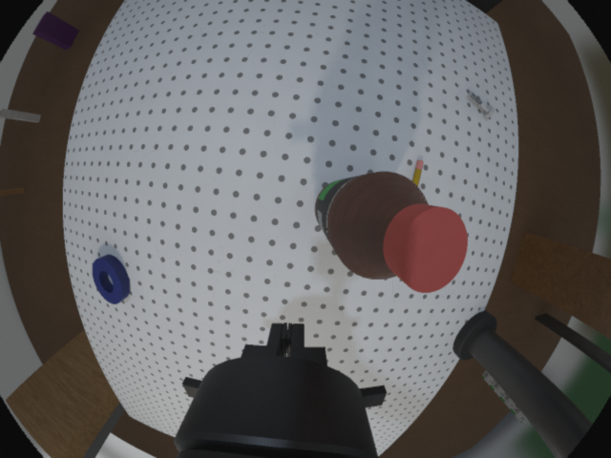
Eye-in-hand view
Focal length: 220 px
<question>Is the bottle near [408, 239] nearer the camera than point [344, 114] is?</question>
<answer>yep</answer>
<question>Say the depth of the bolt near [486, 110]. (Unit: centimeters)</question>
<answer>18.2 centimeters.</answer>
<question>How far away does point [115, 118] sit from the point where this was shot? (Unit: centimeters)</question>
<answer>17.8 centimeters, roughly.</answer>
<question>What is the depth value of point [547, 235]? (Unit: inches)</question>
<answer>Close to 37.2 inches.</answer>
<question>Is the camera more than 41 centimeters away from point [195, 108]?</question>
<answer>nope</answer>
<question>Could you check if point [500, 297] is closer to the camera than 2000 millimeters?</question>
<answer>yep</answer>
